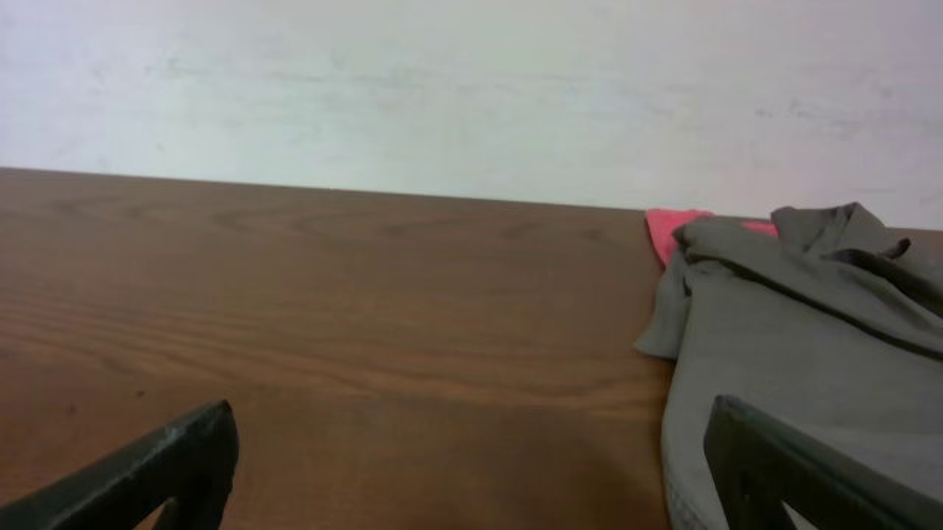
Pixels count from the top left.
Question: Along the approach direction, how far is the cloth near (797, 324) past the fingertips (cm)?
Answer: Something like 21.4 centimeters.

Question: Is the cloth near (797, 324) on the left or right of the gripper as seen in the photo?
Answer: Right, I think.

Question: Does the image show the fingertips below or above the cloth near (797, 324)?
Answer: The fingertips appear below the cloth near (797, 324) in the image.

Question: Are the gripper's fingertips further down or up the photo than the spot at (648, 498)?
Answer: The gripper's fingertips are further up in the photo.

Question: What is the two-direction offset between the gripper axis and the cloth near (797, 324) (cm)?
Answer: It's 23.0 centimeters to the right and 10.6 centimeters down.

